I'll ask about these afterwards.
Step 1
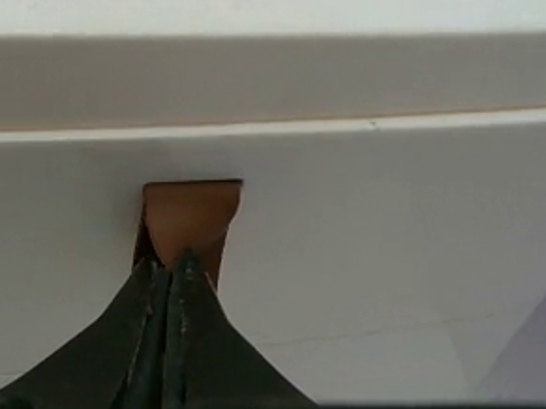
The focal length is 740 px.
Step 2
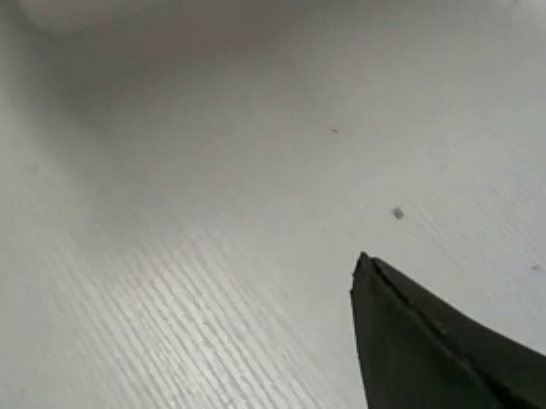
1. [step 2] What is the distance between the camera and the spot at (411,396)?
around 0.113m
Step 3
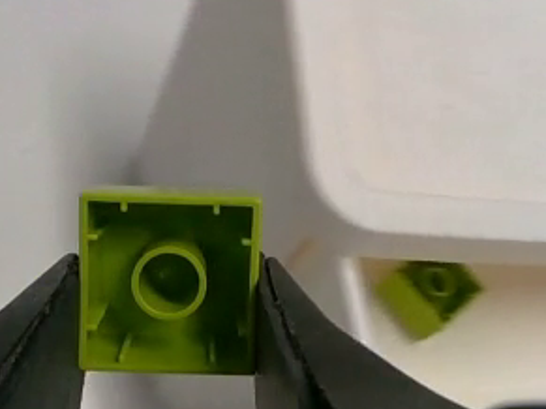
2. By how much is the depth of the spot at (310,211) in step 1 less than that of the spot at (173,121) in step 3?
0.261m
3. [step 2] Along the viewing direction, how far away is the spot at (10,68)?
around 0.387m
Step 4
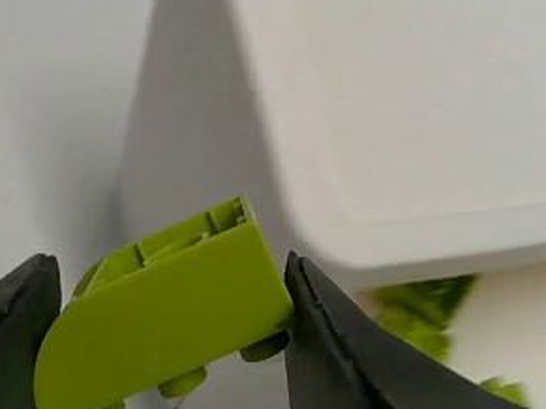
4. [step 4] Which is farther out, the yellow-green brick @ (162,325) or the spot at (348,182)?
the spot at (348,182)
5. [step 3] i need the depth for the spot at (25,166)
around 0.486m
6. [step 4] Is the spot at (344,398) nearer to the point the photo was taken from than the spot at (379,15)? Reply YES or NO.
YES
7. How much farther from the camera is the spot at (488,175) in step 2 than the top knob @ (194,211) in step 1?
0.261m
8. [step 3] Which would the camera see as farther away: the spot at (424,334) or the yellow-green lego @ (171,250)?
the spot at (424,334)
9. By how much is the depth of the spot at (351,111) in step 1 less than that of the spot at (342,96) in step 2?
0.267m
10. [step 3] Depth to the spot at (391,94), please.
around 0.291m
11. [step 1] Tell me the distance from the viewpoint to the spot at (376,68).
around 0.134m
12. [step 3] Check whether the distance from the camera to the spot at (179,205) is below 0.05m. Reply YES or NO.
NO
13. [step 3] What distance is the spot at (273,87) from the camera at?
around 0.277m
